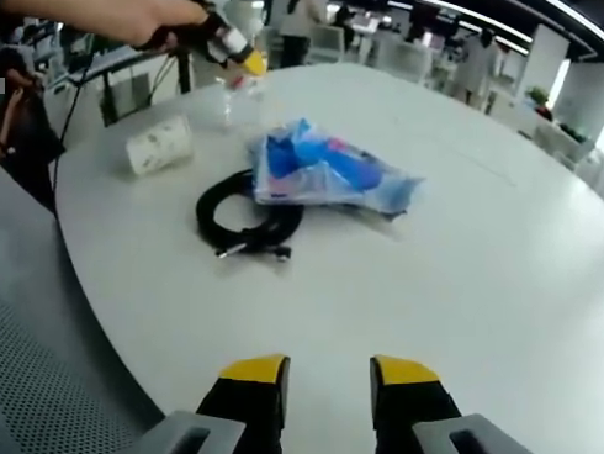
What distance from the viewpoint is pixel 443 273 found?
22.4 cm

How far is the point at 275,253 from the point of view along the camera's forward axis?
0.213 meters

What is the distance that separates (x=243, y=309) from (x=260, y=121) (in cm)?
33.5

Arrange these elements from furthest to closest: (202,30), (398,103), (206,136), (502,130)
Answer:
(502,130) > (398,103) > (206,136) > (202,30)

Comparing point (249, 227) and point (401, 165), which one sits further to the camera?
point (401, 165)

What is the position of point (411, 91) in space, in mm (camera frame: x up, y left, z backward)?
(460, -357, -737)

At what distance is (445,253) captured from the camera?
24.2 cm

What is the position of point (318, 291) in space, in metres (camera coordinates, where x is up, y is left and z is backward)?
(-0.052, -0.013, -0.203)

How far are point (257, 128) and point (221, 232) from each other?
23.7 cm

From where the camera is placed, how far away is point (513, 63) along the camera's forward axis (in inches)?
122.71

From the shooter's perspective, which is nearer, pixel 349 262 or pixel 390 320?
pixel 390 320

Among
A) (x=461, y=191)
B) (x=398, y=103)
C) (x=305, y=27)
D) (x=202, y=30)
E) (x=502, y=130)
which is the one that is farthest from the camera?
(x=305, y=27)

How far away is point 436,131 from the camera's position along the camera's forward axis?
1.609 feet

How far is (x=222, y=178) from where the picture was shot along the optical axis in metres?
0.297

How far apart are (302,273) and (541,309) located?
0.914ft

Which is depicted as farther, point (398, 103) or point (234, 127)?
point (398, 103)

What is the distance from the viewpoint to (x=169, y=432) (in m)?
0.045

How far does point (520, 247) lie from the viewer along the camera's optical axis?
260mm

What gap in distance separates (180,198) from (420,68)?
8.740 ft

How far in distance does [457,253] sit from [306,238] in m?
0.164

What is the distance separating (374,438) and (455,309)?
13.4cm

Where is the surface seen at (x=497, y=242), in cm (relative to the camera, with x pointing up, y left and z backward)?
(-1.8, -24.5, -26.1)

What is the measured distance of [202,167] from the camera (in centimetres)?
31.2
